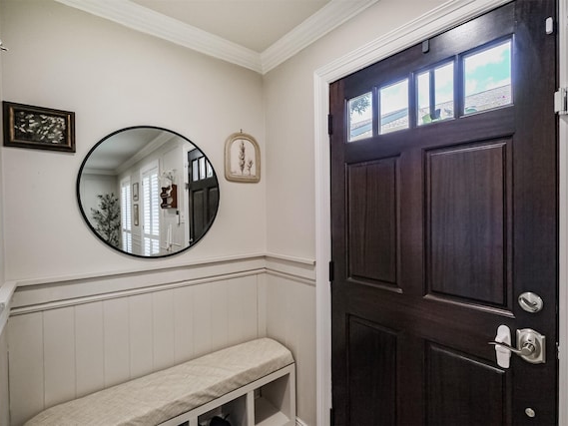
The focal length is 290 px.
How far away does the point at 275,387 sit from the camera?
6.48 ft

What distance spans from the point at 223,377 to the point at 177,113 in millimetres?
1545

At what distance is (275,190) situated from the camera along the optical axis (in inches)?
81.0

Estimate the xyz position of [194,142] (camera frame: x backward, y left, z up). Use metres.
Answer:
(-1.86, 0.56, 0.45)

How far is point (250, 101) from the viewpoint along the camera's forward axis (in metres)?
2.10

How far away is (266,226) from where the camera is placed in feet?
7.07

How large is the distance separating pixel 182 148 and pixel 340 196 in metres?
1.01

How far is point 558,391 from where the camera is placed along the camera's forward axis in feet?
2.89

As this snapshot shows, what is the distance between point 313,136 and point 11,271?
1604mm

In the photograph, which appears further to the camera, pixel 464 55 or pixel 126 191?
pixel 126 191

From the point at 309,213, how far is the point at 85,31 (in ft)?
4.96

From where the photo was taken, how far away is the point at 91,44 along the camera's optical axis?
1535mm

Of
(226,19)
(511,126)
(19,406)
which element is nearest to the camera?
(511,126)

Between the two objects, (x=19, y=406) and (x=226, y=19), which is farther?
(x=226, y=19)

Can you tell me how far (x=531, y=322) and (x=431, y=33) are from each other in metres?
1.13

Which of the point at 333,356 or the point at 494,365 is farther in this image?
the point at 333,356

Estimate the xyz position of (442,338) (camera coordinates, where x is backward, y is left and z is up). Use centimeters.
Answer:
(-116, -64, -51)

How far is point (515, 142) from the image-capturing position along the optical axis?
0.96m

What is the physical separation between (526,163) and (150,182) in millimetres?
1769

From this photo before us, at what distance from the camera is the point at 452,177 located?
3.68 feet

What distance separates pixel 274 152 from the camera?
81.2 inches

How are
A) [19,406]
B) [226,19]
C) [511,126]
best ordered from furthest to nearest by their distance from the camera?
[226,19]
[19,406]
[511,126]

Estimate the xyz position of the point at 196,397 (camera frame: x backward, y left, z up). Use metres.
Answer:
(-1.47, 0.44, -0.92)
